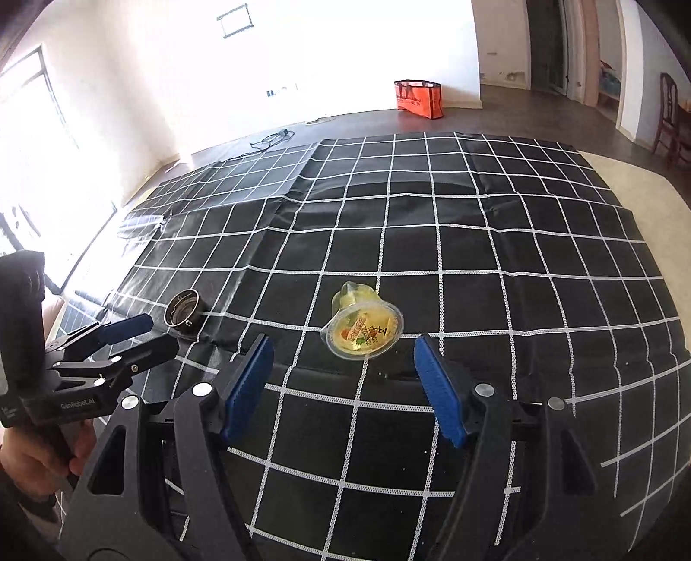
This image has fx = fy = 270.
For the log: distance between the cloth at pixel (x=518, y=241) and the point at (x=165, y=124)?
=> They're about 322 cm apart.
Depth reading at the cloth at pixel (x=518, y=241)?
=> Maybe 19 cm.
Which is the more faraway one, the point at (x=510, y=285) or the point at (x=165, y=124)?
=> The more distant is the point at (x=165, y=124).
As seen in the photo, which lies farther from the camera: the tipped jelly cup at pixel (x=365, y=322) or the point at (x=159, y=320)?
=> Looks like the point at (x=159, y=320).
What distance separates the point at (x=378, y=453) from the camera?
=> Its depth is about 12 cm.
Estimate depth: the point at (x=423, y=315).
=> The depth is 17 cm.
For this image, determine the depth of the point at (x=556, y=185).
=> Somewhere near 23 cm.
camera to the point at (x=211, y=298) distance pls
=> It's roughly 23 cm from the lens.
